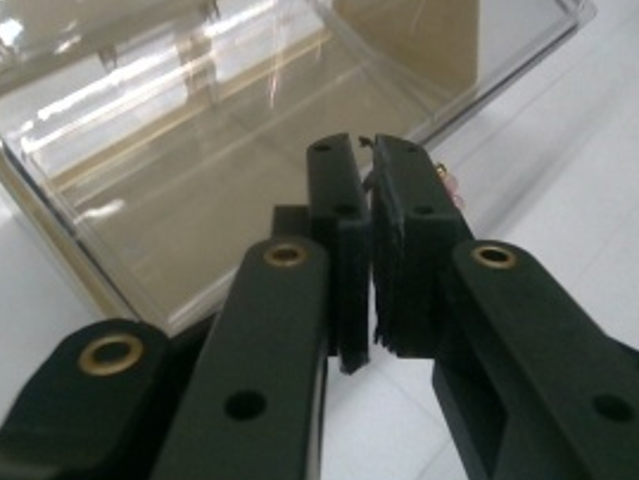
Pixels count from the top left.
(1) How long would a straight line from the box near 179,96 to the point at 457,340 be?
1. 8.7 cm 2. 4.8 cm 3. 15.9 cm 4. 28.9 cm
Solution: 4
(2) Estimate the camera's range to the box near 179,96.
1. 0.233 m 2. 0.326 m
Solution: 2
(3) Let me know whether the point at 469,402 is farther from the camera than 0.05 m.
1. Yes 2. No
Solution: 1
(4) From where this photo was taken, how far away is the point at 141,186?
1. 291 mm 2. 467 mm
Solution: 1
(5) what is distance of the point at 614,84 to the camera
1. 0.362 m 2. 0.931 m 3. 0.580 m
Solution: 1
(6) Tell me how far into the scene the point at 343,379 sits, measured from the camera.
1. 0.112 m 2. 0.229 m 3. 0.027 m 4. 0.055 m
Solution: 2
